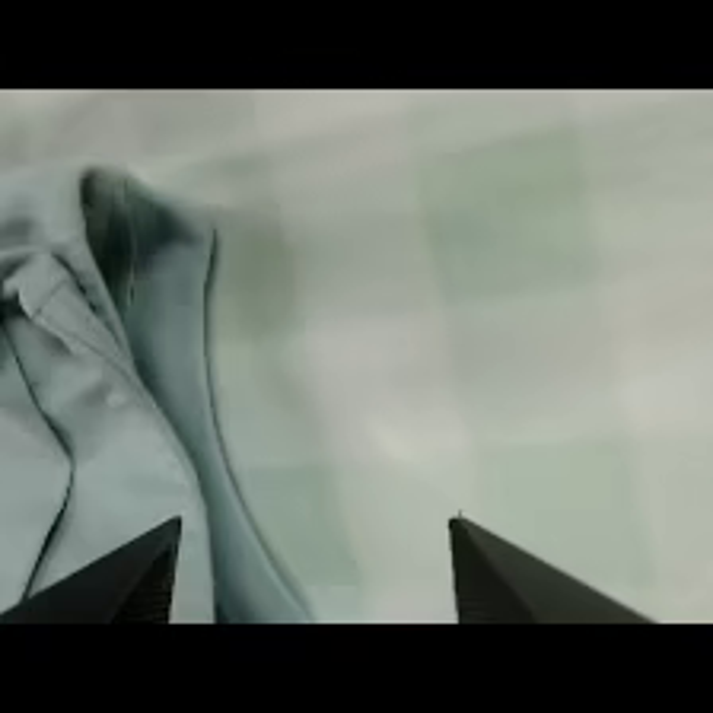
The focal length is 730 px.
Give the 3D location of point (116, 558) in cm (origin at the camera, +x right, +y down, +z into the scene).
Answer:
(-4.3, 3.6, 16.3)

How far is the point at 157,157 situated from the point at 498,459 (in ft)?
0.434

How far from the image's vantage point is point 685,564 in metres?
0.182

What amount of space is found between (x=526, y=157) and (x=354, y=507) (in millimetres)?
106

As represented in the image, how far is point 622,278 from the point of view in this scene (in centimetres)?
17.9

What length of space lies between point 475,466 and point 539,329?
41 mm

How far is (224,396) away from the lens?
22.5 cm

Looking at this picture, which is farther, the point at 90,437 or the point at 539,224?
the point at 90,437

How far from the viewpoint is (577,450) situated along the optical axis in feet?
0.617

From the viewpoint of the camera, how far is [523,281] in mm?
186

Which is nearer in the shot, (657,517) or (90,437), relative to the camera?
(657,517)

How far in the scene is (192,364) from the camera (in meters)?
0.227

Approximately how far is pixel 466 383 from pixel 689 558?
6.9 cm

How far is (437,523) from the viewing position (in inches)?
8.12

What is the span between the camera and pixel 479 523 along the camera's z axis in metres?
0.202

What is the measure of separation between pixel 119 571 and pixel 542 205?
5.24 inches

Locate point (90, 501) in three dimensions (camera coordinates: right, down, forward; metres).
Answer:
(-0.075, 0.035, 0.250)

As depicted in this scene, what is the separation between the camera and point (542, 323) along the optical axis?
0.186m

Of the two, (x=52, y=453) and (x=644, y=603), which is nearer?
(x=644, y=603)

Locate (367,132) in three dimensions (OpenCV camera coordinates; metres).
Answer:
(0.015, -0.071, 0.195)

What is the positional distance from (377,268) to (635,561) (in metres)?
0.102
